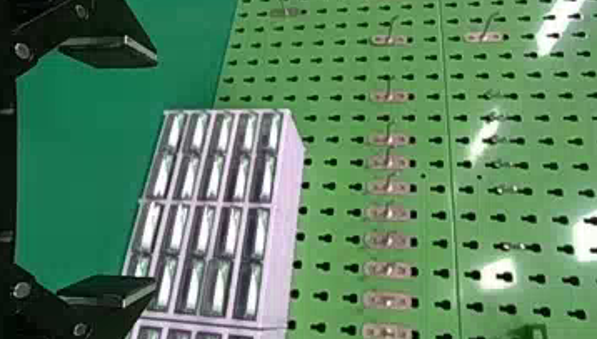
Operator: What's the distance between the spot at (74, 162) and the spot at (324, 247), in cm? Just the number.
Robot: 39.8
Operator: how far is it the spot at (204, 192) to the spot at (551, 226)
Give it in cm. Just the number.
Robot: 57.1
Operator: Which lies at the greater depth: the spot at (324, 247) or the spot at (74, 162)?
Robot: spot at (324, 247)
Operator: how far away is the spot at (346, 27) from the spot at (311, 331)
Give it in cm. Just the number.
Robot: 65.9
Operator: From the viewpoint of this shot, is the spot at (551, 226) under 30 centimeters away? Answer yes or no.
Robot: no
